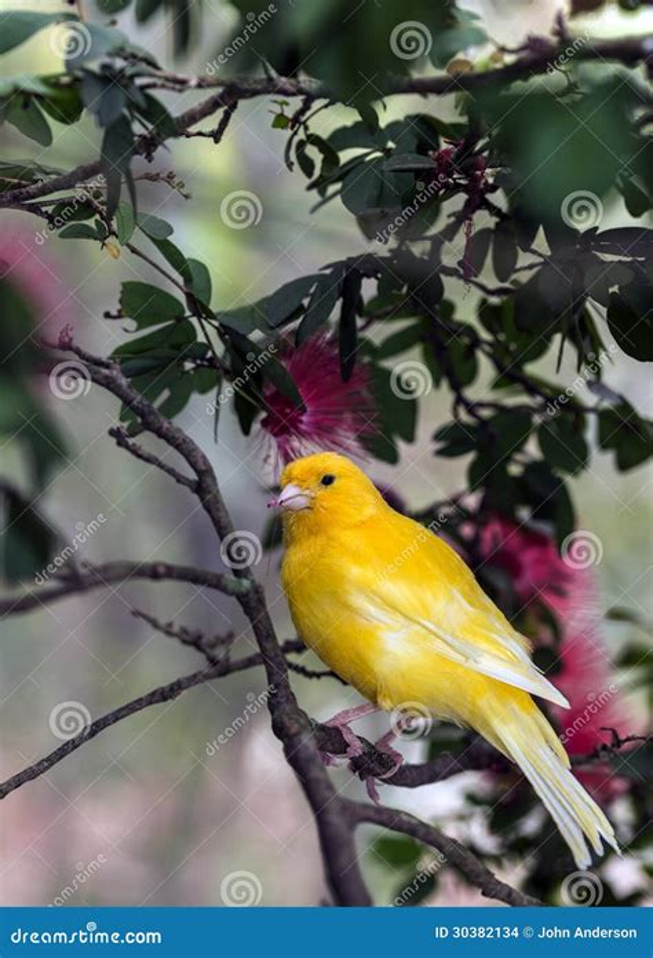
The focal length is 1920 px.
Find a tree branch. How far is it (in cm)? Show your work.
Position in the image: (266, 642)
Edges: (68, 336), (369, 902)
Apparent size = √((369 - 68)² + (902 - 336)²) = 641 px
Physical size ≈ 14.2 cm
Distance from the camera = focal length · physical size / apparent size = 1920 · 14.2 / 641 = 42.5 cm
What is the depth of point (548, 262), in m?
0.47
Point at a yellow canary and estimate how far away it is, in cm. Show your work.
Position in the image: (418, 631)
Edges: (281, 478), (616, 845)
Apparent size = √((616 - 281)² + (845 - 478)²) = 497 px
Physical size ≈ 12.6 cm
Distance from the camera = focal length · physical size / apparent size = 1920 · 12.6 / 497 = 48.7 cm
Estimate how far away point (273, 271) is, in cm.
63.7
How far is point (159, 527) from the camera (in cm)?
69.1
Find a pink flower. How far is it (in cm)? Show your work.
Position in the image: (575, 642)
Edges: (522, 526), (622, 790)
Apparent size = √((622 - 522)² + (790 - 526)²) = 282 px
Physical size ≈ 8.0 cm
Distance from the camera = focal length · physical size / apparent size = 1920 · 8.0 / 282 = 54.5 cm
